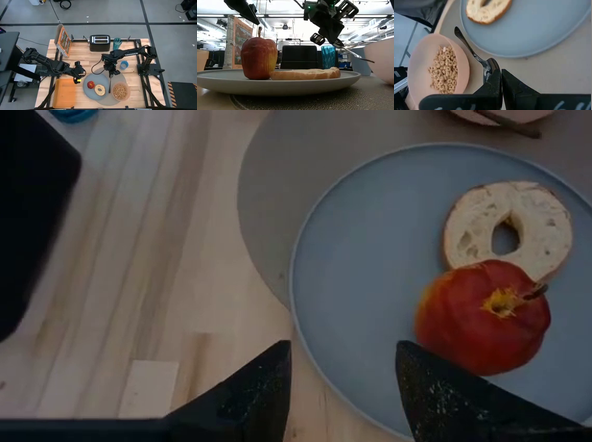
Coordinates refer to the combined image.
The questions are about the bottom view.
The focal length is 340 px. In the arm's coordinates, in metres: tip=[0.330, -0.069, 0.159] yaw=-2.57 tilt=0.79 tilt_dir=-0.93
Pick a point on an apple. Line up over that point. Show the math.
Apple: at (484, 314)
Going straight down, the gripper lands at: (347, 418)
Error right in the image: about 0.079 m
Error up in the image: about 0.045 m
Image right, in the arm's axes = (cos(yaw), sin(yaw)) = (cos(-2.57), sin(-2.57)) = (-0.841, -0.541)
Image up, in the arm's axes = (-sin(yaw), cos(yaw)) = (0.541, -0.841)
Move = error right * image right + error up * image up = 0.079 * (-0.841, -0.541) + 0.045 * (0.541, -0.841) = (-0.042, -0.081) m
New position = tip + move = (0.330, -0.069) + (-0.042, -0.081) = (0.288, -0.150) m
Distance to move = sqrt((-0.042)^2 + (-0.081)^2) = 0.091 m
Lined up before the move (within 0.02 m)? 0.091 >= 0.02, so no
